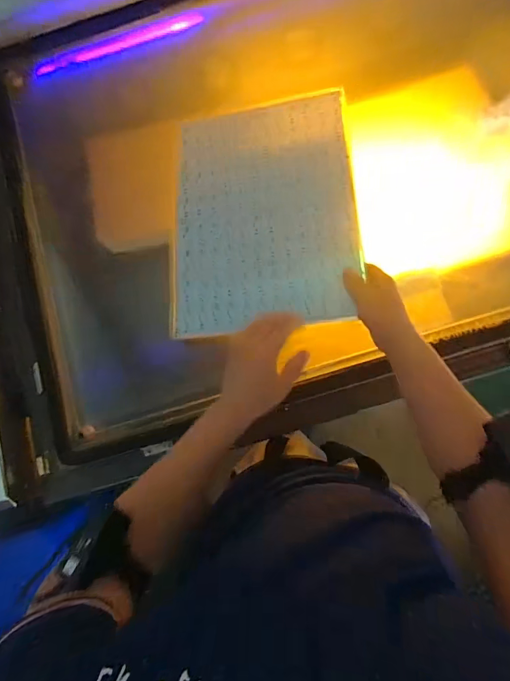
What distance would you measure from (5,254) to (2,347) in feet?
0.54

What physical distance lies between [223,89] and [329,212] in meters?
0.60

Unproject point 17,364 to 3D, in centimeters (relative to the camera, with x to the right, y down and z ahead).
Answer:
(-38.8, 3.9, 63.4)

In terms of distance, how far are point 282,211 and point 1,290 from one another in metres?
0.49

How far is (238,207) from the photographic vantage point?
2.082ft

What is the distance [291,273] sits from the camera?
588 mm

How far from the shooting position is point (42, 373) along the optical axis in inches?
25.42

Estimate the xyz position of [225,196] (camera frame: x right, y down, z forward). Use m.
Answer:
(-0.049, -0.239, 0.644)

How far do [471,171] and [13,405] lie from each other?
3.277 ft

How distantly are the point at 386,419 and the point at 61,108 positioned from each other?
2.820ft

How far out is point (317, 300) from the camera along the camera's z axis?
566 millimetres

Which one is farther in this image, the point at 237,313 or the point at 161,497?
the point at 237,313

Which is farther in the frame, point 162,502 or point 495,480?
point 162,502

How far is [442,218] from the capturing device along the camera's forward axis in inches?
35.95

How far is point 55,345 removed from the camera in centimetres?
65.8

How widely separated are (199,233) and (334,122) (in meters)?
0.28

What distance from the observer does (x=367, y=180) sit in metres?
0.98

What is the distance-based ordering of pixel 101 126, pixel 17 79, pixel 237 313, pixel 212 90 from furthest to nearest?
pixel 212 90 > pixel 101 126 > pixel 17 79 > pixel 237 313

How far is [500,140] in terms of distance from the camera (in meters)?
0.80

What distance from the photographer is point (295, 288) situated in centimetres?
58.0

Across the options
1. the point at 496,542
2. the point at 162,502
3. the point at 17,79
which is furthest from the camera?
the point at 17,79

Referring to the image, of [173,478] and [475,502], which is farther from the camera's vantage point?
[173,478]

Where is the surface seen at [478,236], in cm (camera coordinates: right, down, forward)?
(50.0, -23.3, 87.2)
